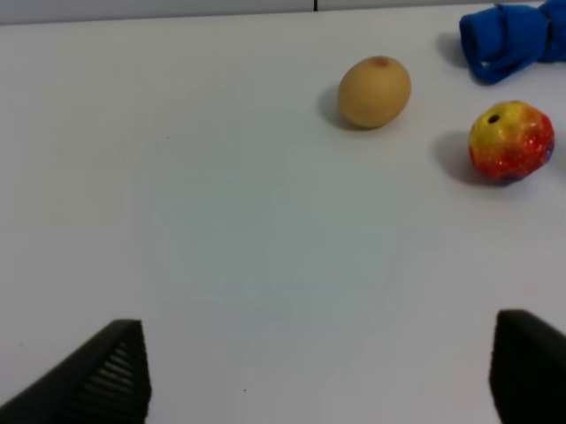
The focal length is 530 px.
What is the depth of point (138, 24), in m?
0.654
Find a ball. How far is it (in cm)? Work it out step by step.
Position in the image: (512, 142)
Edge pixels: (482, 114), (537, 169)
Span in the image = √((537 - 482)² + (169 - 114)²) = 78 px
Actual span ≈ 6.4 cm
Depth = focal length × actual span / span in the image = 530 × 6.4 / 78 = 43.5 cm
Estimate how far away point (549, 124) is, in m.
0.442
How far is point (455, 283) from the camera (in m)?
0.424
